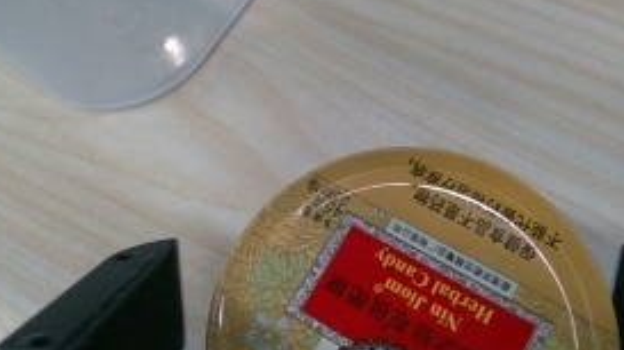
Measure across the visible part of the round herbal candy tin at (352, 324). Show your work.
Physical span ≈ 6.9 cm
Edges: (209, 324), (616, 324)
Span in the image = 616 − 209 = 407 px
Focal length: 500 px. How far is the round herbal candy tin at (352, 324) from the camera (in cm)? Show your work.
Distance = focal length × physical span / span in the image = 500 × 6.9 / 407 = 8.5 cm
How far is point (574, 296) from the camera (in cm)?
8.4
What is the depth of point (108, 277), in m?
0.075
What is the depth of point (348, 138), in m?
0.121
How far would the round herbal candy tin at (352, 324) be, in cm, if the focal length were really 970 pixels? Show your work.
Distance = focal length × physical span / span in the image = 970 × 6.9 / 407 = 16.4 cm
